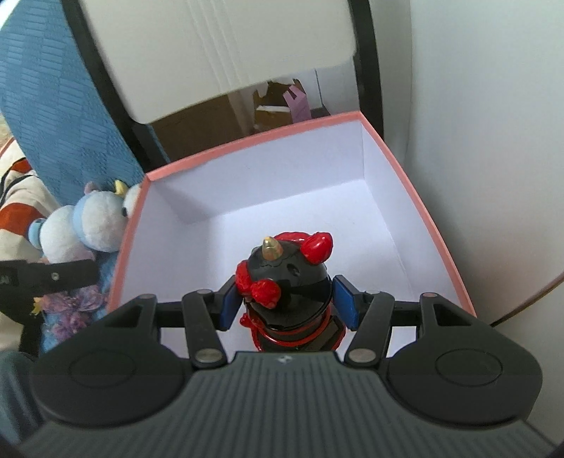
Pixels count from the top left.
Operator: Find how much deeper point 128,169 is than point 156,43 in this image. A rough figure will do. Answer in a sentence.
Robot: The additional distance from the camera to point 128,169, beyond point 156,43, is 153 millimeters.
Operator: For this image, determine the depth of point 277,289. A rough figure will do. Answer in a sentence.
Robot: Point 277,289 is at a depth of 106 millimeters.
Operator: What is the depth value of point 143,268? A rough figure will do. Answer in a sentence.
Robot: The depth of point 143,268 is 258 millimeters.
